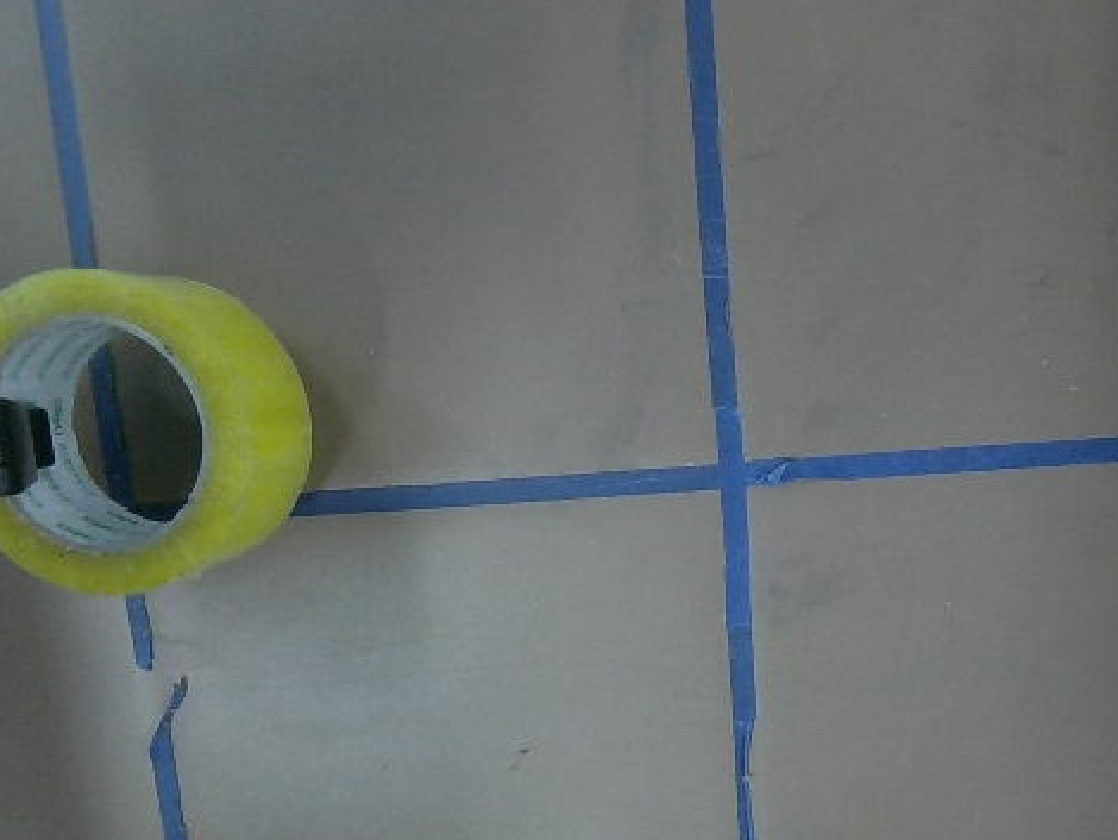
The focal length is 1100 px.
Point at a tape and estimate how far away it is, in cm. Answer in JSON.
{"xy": [27, 348], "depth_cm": 37.6}
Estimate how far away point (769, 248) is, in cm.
42.2
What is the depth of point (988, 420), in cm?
43.3
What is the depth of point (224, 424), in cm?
38.9
